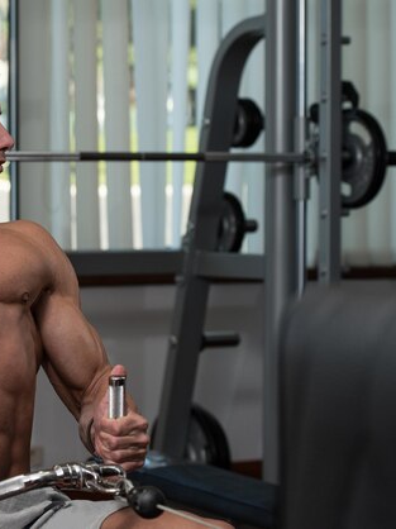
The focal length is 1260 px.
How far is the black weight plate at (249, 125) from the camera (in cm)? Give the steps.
Edges: (249, 97), (242, 148)
Real size ≈ 13.5 cm
Apparent size = √((249 - 242)² + (148 - 97)²) = 51 px
Distance from the camera = focal length · real size / apparent size = 1260 · 13.5 / 51 = 333.5 cm
